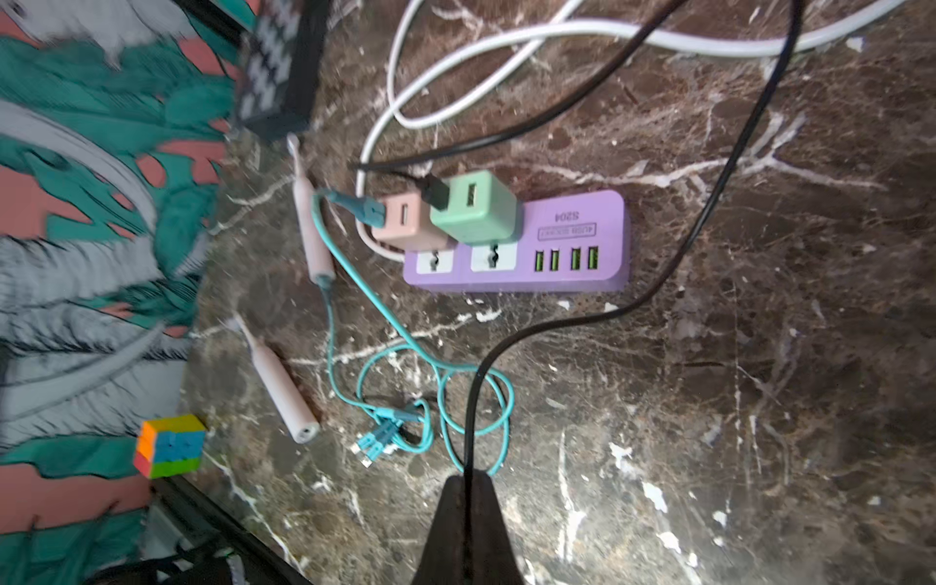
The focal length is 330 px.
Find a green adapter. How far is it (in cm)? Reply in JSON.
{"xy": [474, 208], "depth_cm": 17.8}
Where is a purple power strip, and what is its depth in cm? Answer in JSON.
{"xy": [516, 248], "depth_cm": 21.1}
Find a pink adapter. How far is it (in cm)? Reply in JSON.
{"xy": [405, 224], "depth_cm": 20.3}
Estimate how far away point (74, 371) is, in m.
0.465
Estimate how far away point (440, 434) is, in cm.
25.8
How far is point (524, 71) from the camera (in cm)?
26.4
